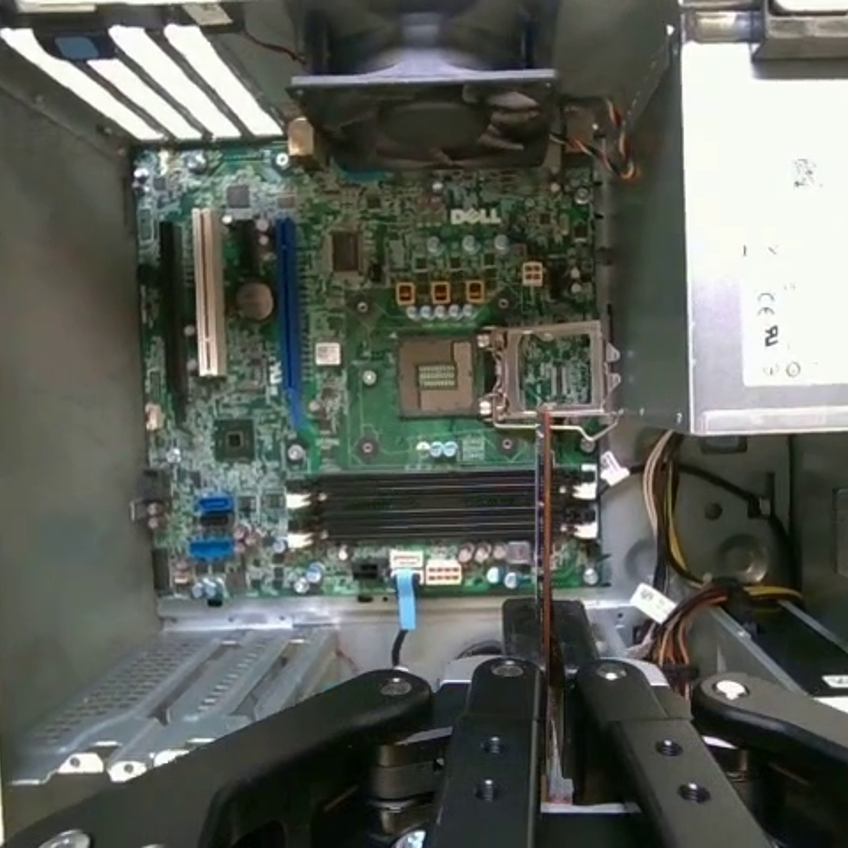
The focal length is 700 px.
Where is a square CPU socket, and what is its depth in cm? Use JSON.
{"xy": [435, 366], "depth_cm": 37.5}
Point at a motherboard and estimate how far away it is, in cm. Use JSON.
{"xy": [364, 340], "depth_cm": 37.6}
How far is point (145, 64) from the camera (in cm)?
28.2
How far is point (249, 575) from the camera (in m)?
0.383
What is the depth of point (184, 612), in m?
0.391
